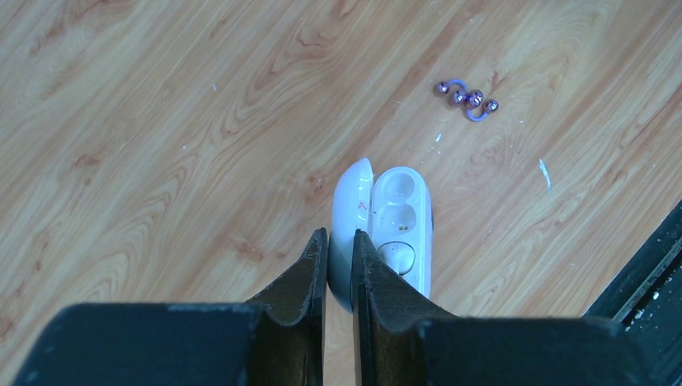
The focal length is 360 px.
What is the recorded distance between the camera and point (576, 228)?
1.082ft

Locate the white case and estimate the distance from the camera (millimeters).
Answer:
[400, 217], 151 millimeters

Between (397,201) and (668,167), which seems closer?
(397,201)

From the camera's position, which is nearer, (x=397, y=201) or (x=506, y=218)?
(x=397, y=201)

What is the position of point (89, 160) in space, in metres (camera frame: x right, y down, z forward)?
(-0.247, -0.032, 0.350)

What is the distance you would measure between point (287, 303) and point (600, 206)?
1.179 ft

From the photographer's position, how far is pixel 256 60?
0.343m

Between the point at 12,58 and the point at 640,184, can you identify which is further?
the point at 12,58

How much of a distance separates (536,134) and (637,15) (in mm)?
144

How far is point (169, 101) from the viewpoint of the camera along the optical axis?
34.6cm

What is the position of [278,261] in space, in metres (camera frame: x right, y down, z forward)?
(-0.060, 0.065, 0.342)

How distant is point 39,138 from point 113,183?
0.284 feet

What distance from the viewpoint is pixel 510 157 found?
0.333 m

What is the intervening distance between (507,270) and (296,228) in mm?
204

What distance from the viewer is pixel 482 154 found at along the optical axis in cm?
33.4

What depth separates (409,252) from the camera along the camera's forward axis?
0.476 feet

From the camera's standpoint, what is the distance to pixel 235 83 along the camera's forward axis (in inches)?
13.53

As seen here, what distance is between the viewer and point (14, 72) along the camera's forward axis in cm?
35.3
